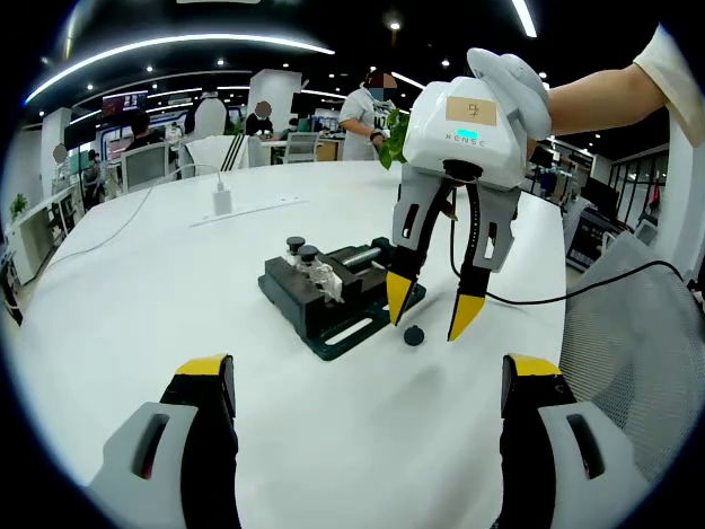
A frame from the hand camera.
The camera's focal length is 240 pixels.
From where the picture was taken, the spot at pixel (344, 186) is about 71.9 cm away.
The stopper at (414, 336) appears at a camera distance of 20.2 cm.
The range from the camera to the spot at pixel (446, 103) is 8.8 cm.
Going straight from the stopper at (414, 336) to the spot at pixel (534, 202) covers 138.5 cm.
